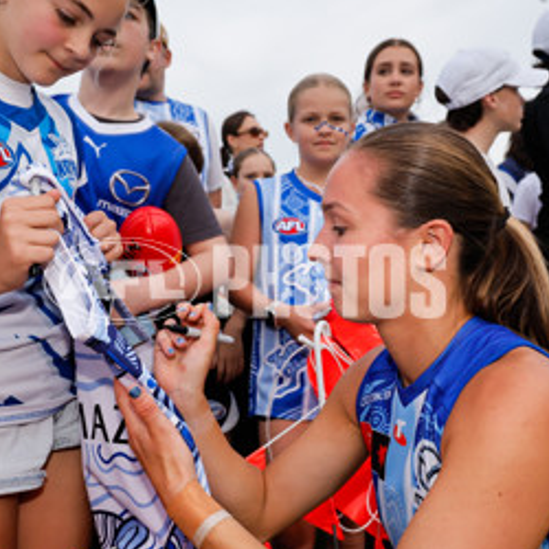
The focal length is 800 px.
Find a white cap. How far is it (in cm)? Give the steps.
Location: (484, 75)
Edges: (435, 82), (543, 71)
Apparent size = sqrt((543 - 435)^2 + (82 - 71)^2) = 109 px
True size: about 29.2 cm
Distance = focal length * true size / apparent size = 800 * 29.2 / 109 = 214.3 cm
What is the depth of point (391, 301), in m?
1.16
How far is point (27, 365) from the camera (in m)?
1.19
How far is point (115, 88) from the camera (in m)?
1.62
